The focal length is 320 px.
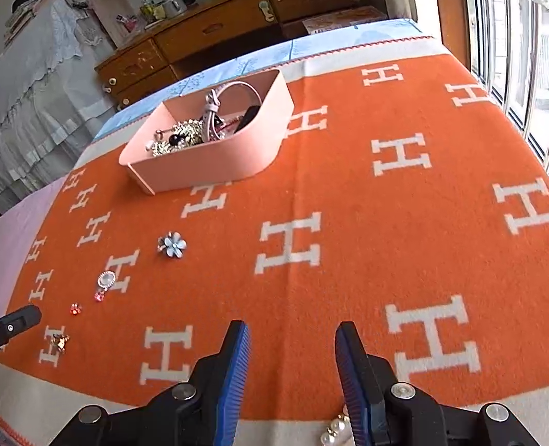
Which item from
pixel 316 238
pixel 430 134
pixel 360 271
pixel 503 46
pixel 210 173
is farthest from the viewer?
pixel 503 46

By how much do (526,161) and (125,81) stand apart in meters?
1.509

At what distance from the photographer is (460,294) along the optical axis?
155 mm

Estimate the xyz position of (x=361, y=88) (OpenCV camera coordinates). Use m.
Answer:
(0.094, -0.153, 0.326)

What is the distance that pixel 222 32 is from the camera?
108.9cm

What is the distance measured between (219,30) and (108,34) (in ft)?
2.395

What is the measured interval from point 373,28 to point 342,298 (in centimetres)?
47.9

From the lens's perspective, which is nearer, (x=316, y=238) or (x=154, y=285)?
(x=316, y=238)

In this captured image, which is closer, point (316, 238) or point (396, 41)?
point (316, 238)

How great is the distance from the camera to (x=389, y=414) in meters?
0.065

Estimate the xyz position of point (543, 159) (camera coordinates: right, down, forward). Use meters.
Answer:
(0.617, -0.169, 0.535)

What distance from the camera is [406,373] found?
0.142 m

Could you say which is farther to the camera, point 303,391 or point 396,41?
point 396,41

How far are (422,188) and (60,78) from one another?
1629 millimetres

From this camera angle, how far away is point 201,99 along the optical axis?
37.7 centimetres

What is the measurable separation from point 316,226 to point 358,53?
304 mm

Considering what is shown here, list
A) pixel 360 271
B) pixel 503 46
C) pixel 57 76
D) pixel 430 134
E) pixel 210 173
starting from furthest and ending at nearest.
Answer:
pixel 57 76 > pixel 503 46 > pixel 210 173 > pixel 430 134 > pixel 360 271

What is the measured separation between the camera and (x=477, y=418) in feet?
0.191

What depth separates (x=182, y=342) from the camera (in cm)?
20.5

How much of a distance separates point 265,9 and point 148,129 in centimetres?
94.3

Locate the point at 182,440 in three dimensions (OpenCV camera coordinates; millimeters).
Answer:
(-22, 49, 58)

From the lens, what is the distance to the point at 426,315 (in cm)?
15.7

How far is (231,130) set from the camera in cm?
35.2
